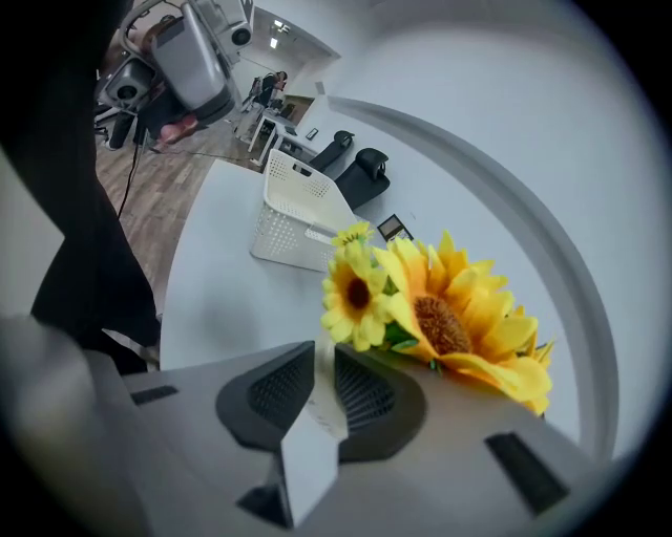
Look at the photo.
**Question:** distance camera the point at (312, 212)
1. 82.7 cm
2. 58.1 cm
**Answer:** 2. 58.1 cm

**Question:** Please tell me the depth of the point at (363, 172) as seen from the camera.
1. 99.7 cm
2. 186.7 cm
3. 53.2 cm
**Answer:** 1. 99.7 cm

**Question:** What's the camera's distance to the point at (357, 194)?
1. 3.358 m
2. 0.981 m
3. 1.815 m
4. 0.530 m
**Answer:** 2. 0.981 m

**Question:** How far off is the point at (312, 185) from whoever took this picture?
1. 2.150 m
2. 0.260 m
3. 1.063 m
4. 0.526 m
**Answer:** 4. 0.526 m

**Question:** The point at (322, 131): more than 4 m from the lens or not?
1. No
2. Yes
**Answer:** 1. No

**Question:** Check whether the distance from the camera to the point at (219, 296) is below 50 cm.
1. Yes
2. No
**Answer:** 1. Yes

